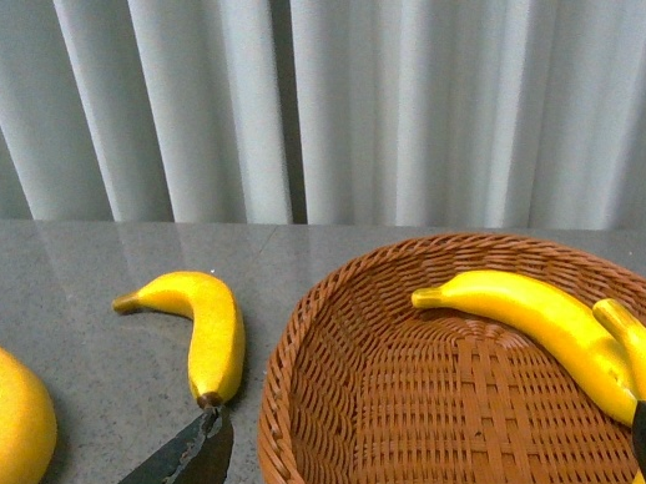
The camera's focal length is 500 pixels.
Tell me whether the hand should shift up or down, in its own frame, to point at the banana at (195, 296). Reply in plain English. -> In the end effector's frame, pointing straight at the banana at (195, 296) requires the gripper to move down.
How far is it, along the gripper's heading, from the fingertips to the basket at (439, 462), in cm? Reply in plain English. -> That'd be 12.3 centimetres.
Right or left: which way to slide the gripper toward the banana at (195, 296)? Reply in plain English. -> Going by the photo, left.
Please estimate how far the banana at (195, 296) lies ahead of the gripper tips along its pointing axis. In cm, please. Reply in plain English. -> Looks like 27.5 centimetres.
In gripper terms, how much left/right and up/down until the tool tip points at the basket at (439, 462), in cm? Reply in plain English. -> 2.7 centimetres to the right and 14.8 centimetres down in the gripper's frame.
